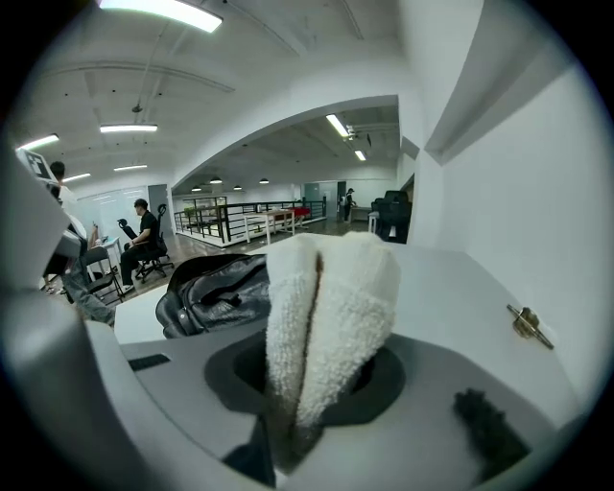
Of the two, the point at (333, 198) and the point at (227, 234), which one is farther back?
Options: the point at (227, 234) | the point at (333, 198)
the point at (333, 198)
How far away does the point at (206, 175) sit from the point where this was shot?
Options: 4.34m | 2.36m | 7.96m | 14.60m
4.34m
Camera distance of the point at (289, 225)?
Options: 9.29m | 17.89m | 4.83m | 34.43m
4.83m
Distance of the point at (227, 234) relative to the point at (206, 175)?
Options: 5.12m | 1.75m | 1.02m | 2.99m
2.99m
